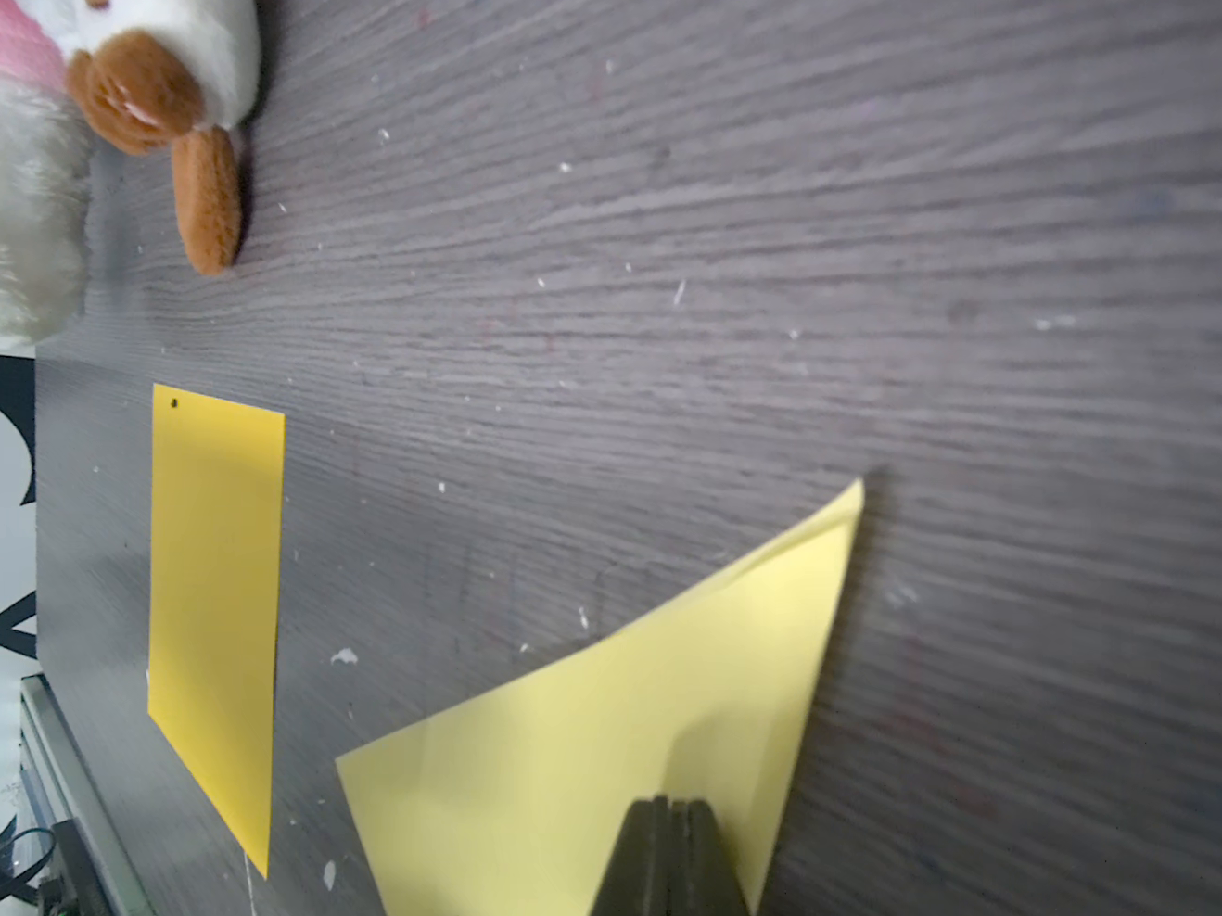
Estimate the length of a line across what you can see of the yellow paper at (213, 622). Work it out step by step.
Actual span ≈ 14.4 cm
Opposite edges: (210, 798), (219, 399)
Apparent span = sqrt((219 - 210)^2 + (798 - 399)^2) = 399 px
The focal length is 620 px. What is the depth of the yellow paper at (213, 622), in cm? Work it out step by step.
Distance = focal length * actual span / apparent span = 620 * 14.4 / 399 = 22.4 cm
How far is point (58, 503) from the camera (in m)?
0.432
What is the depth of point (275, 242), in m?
0.193
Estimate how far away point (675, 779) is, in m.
0.098
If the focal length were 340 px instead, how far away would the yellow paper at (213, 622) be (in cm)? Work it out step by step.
Distance = focal length * actual span / apparent span = 340 * 14.4 / 399 = 12.3 cm
